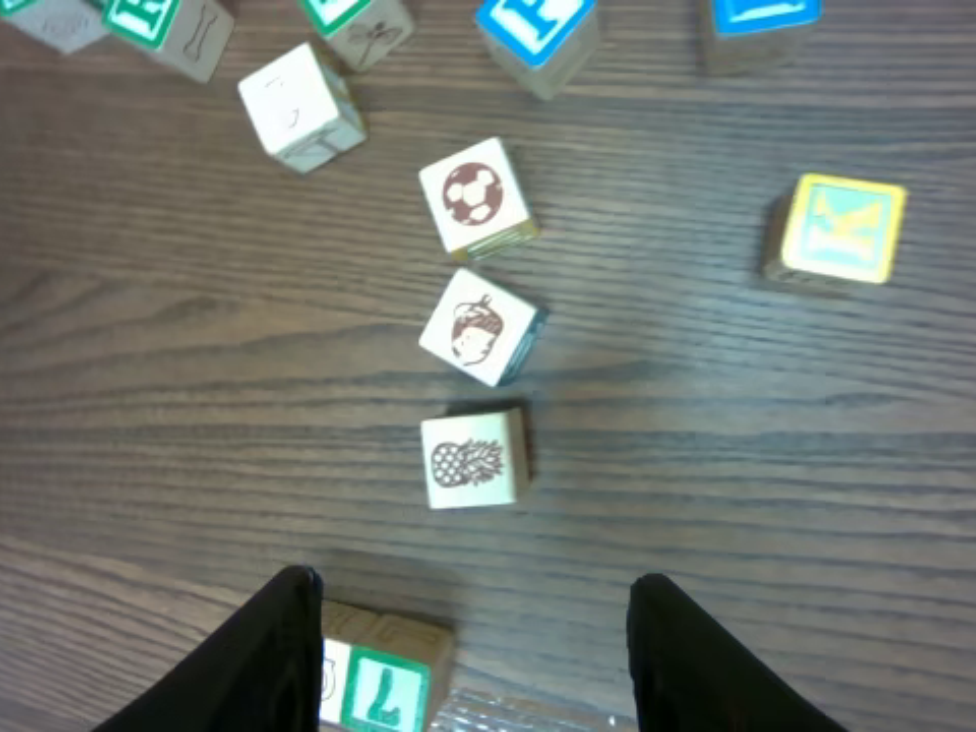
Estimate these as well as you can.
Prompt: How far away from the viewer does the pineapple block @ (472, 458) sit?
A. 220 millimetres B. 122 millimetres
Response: A.

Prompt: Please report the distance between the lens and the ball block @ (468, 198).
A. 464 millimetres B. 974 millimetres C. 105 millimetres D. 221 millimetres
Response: D.

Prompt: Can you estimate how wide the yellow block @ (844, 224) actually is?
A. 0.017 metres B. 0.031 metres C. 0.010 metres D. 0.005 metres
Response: B.

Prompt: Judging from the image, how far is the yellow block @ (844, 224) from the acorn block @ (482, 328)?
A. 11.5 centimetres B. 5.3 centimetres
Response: A.

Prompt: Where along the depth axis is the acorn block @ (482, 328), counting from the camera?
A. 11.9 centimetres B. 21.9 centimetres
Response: B.

